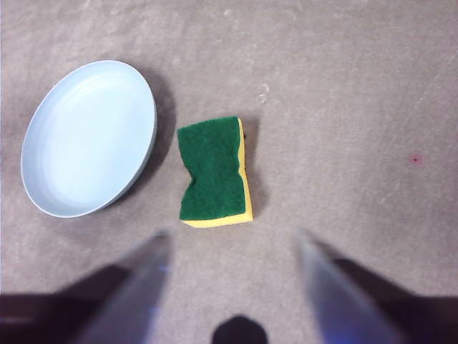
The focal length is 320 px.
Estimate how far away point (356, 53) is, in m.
0.32
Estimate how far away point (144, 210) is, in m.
0.36
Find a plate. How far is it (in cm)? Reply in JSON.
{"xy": [88, 143], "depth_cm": 41.2}
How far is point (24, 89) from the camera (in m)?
0.50
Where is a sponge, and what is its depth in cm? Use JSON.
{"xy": [215, 200], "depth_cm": 29.5}
